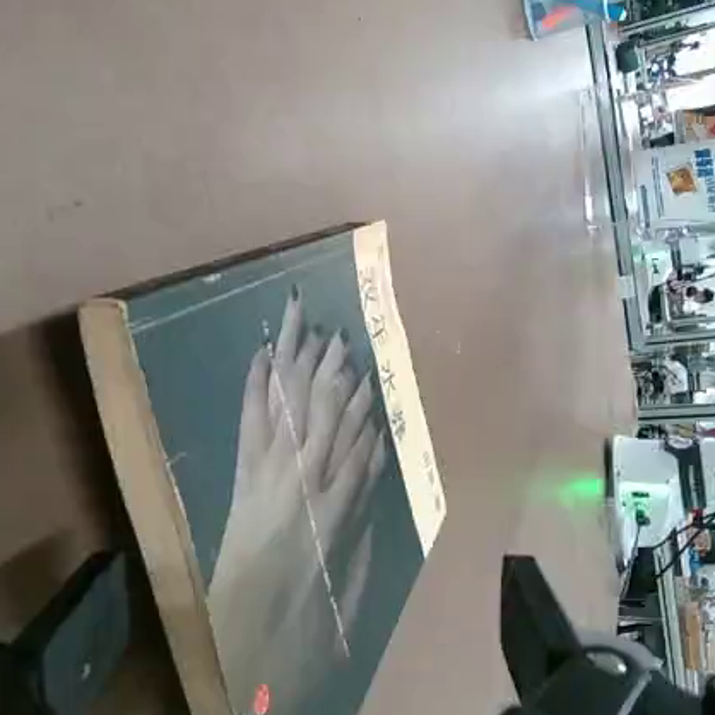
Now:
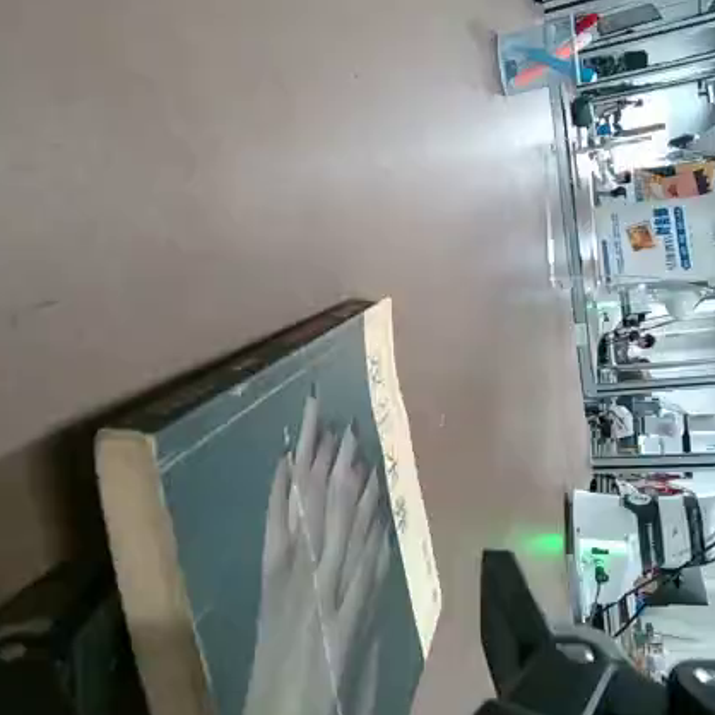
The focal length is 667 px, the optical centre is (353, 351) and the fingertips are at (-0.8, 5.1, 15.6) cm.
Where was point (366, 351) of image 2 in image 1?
[357, 267]
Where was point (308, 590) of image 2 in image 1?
[291, 467]
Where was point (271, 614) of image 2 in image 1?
[249, 478]
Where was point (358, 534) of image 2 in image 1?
[348, 430]
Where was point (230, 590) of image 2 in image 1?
[205, 446]
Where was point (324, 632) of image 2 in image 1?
[309, 507]
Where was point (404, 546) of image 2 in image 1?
[402, 452]
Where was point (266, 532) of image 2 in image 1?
[244, 408]
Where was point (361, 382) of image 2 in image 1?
[352, 295]
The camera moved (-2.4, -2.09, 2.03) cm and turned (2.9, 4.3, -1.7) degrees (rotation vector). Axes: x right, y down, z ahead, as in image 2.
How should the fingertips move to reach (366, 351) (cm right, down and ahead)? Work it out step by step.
Same point in image 1: (357, 267)
Lens distortion: small
Corrected for the turn = (357, 267) rotated by (-2.9, -4.3, 1.7) degrees = (309, 300)
Shift in x = 309 − 366 = -57 px
Pixels from centre = 309 − 353 = -44 px
Depth = (focal length × move right − pixels from centre × move ahead) / shift = (667 × (-2.4) − (-44) × 2.03) / (-57) = (-1600.8 − (-89.32)) / (-57) = -1511.48 / (-57) = 26.5 cm
Right of the camera = (x − centre x) × depth / focal length = (366 − 353) × 26.5 / 667 = 0.5 cm
Down from the camera = (y − centre y) × depth / focal length = (351 − 351) × 26.5 / 667 = 0.0 cm
Offset = (right, down, depth) − fingertips = (0.5, 0.0, 26.5) − (-0.8, 5.1, 15.6) = (1.3, -5.1, 10.9) cm
Is that point where the fingertips would close? no
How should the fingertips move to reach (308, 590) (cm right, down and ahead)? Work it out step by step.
Same point in image 1: (291, 467)
Lens distortion: small
Corrected for the turn = (291, 467) rotated by (-2.9, -4.3, 1.7) degrees = (235, 501)
Shift in y = 501 − 590 = -89 px
Pixels from centre = 501 − 351 = 150 px
Depth = (focal length × move down − pixels from centre × move ahead) / shift = (667 × (-2.09) − 150 × 2.03) / (-89) = (-1394.03 − 304.5) / (-89) = -1698.53 / (-89) = 19.1 cm
Right of the camera = (x − centre x) × depth / focal length = (308 − 353) × 19.1 / 667 = -1.3 cm
Down from the camera = (y − centre y) × depth / focal length = (590 − 351) × 19.1 / 667 = 6.8 cm
Offset = (right, down, depth) − fingertips = (-1.3, 6.8, 19.1) − (-0.8, 5.1, 15.6) = (-0.5, 1.7, 3.5) cm
Is that point where the fingertips would close? no
